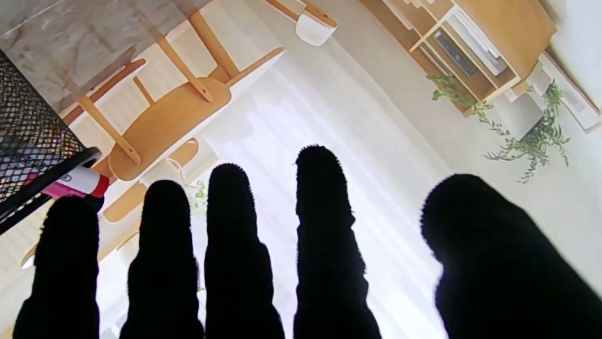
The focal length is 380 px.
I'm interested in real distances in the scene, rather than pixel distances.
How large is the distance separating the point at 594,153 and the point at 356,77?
374 millimetres

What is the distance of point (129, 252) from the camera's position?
0.436 meters

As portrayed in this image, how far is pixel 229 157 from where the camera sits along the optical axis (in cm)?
46.0

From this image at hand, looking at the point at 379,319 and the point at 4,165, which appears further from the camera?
the point at 379,319

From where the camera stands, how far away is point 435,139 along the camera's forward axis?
0.522m

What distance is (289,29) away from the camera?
1.645 feet

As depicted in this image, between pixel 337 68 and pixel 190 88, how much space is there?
0.194 m

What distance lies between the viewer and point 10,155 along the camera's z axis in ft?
0.549

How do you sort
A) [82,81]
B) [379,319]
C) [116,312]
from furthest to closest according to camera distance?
[379,319], [116,312], [82,81]

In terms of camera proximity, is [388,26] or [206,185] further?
[388,26]

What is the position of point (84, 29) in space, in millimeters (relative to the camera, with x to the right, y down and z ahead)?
(-177, -114, 285)

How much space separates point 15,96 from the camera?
0.578 ft

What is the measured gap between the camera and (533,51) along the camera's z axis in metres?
0.595

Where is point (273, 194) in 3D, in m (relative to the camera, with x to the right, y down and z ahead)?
(-0.034, 0.031, 0.466)

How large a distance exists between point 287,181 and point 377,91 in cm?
17.2

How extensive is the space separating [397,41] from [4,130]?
0.478 metres

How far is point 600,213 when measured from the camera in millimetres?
588

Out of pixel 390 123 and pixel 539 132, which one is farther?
pixel 539 132

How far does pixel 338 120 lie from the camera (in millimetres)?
495

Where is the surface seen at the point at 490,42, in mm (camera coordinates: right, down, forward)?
(264, -179, 561)

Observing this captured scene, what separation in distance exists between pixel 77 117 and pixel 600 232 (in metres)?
0.720

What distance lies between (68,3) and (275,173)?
0.291 metres

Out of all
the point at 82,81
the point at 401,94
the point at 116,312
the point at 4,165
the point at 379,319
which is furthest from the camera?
the point at 401,94
